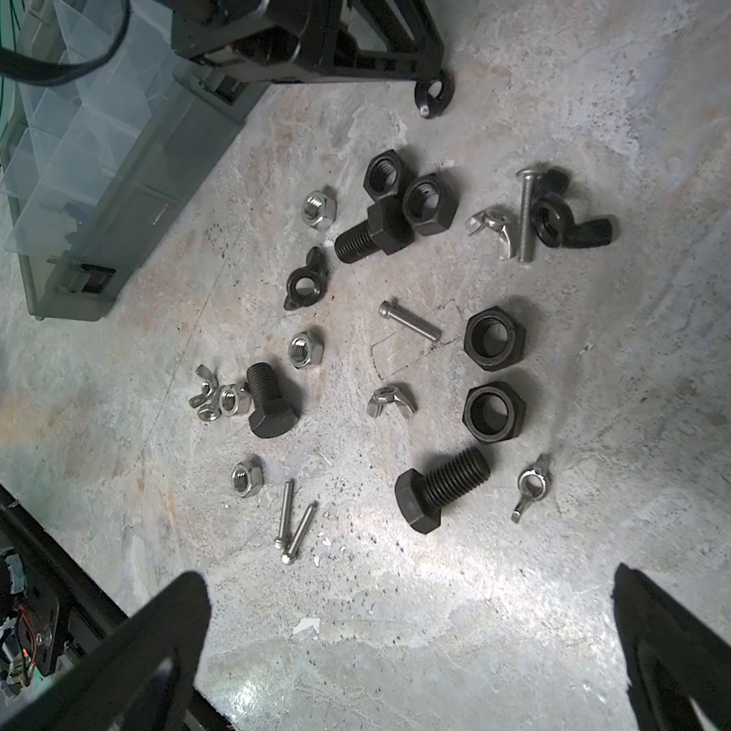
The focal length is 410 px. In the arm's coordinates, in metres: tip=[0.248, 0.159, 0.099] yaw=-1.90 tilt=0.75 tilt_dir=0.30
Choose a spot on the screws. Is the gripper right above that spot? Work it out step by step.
Screws: at (443, 490)
Where the gripper would land: (508, 512)
Error right in the image ≈ -0.024 m
Error up in the image ≈ 0.009 m
Image right, in the arm's axes = (cos(yaw), sin(yaw)) = (cos(-1.90), sin(-1.90)) = (-0.323, -0.946)
Image up, in the arm's axes = (-sin(yaw), cos(yaw)) = (0.946, -0.323)
Move = error right · image right + error up · image up = -0.024 · (-0.323, -0.946) + 0.009 · (0.946, -0.323) = (0.016, 0.020) m
New position = tip + move = (0.248, 0.159) + (0.016, 0.020) = (0.264, 0.179) m
Distance to move = √(0.016² + 0.020²) = 0.026 m
Lined up (within 0.02 m)? 0.026 ≥ 0.02, so no
